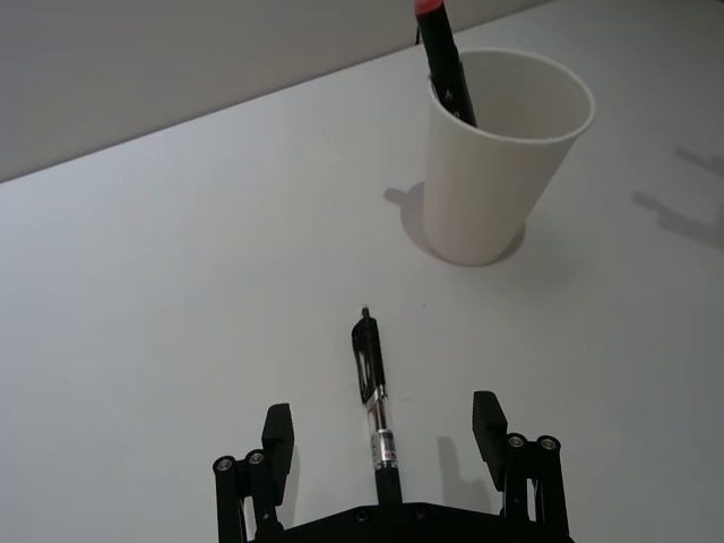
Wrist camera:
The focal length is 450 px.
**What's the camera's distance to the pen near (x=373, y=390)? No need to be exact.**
9 in

